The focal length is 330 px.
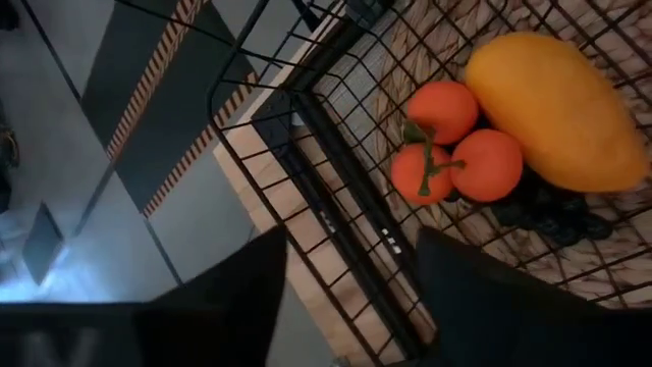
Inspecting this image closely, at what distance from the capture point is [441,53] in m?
0.268

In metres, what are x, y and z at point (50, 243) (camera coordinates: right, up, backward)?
(-2.752, -0.562, -3.231)

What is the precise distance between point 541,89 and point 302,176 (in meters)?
0.237

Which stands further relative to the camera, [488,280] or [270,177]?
[270,177]

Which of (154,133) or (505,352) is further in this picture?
(154,133)

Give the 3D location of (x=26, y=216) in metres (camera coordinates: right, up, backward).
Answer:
(-3.149, -0.316, -3.411)

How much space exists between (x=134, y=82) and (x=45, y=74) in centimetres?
120.0

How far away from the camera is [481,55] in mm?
199

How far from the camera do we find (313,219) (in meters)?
0.382

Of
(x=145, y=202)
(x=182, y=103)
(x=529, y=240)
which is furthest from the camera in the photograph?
(x=145, y=202)

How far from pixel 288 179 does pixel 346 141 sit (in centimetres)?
9.0

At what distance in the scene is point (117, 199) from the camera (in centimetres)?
234.5

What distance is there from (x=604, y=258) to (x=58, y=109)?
3.282 metres

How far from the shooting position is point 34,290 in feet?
12.725

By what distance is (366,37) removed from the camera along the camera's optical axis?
29.8 centimetres

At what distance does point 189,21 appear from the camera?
156.8cm

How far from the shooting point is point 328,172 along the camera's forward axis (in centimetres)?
35.6
